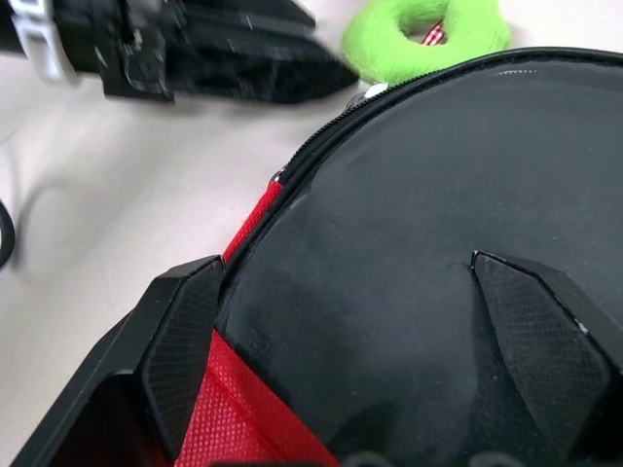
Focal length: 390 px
<question>Which object lies further away from the lens, point (135,336) or point (331,341)?</question>
<answer>point (331,341)</answer>
<question>Depth to point (475,377), please. Give it in m. No need to be exact. Just the number.</question>
<answer>0.09</answer>
<question>Is point (305,377) nearer to the camera than point (9,433), or the other way round?</question>
<answer>point (305,377)</answer>
<question>What's the camera's distance to point (324,413), in m? No need to be exact. Just the number.</question>
<answer>0.09</answer>
<question>Give the depth of point (331,323) relative to the camera. Give it in m. No need to be exact. Just the number.</question>
<answer>0.11</answer>
